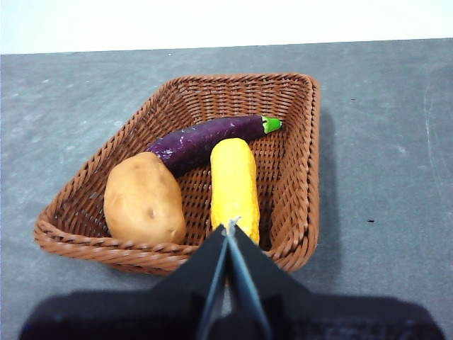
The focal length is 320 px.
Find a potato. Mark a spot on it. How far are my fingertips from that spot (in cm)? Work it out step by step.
Where the fingertips would meet: pixel (231, 230), depth ≈ 13.4 cm
Potato: pixel (142, 196), depth ≈ 22.7 cm
Ahead = object depth - fingertip depth = 22.7 - 13.4 = 9.3 cm
Right of the fingertips ≈ -6.3 cm
Down from the fingertips ≈ -0.6 cm
Distance = √(ahead² + right² + down²) = √(9.3² + (-6.3)² + (-0.6)²) = 11.2 cm
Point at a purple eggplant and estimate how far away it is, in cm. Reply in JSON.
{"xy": [185, 150], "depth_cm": 30.5}
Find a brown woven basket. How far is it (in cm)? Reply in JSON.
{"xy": [287, 102], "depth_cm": 38.3}
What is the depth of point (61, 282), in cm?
25.2
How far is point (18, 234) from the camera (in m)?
0.298
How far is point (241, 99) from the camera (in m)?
0.400
